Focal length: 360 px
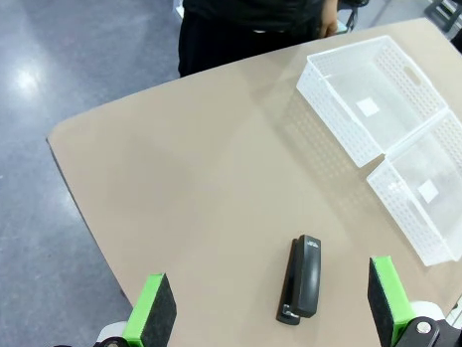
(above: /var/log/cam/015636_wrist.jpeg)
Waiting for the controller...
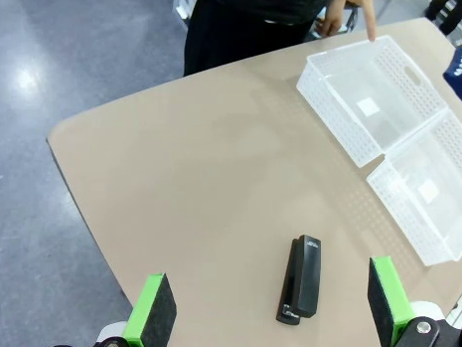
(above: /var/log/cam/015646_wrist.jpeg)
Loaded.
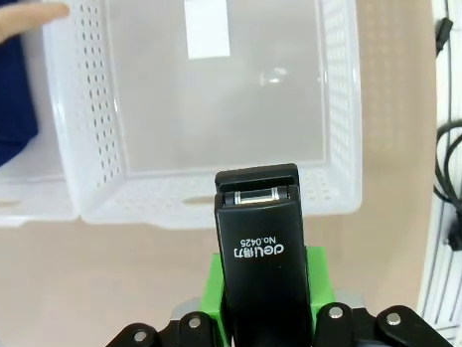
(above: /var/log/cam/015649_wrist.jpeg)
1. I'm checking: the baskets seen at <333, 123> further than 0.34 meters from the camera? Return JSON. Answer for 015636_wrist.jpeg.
{"answer": true}
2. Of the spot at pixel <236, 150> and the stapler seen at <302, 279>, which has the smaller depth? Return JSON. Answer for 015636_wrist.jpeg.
{"answer": "stapler seen at <302, 279>"}
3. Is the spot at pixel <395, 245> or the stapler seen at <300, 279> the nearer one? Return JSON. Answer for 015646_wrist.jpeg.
{"answer": "stapler seen at <300, 279>"}
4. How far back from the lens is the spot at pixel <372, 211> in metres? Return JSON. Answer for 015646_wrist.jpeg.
{"answer_m": 0.577}
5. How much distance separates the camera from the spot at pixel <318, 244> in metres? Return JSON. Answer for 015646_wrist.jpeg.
{"answer_m": 0.474}
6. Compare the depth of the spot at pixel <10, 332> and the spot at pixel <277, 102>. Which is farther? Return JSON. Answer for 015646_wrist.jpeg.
{"answer": "spot at pixel <10, 332>"}
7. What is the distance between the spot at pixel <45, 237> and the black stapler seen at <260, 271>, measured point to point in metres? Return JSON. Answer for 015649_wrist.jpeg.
{"answer_m": 0.347}
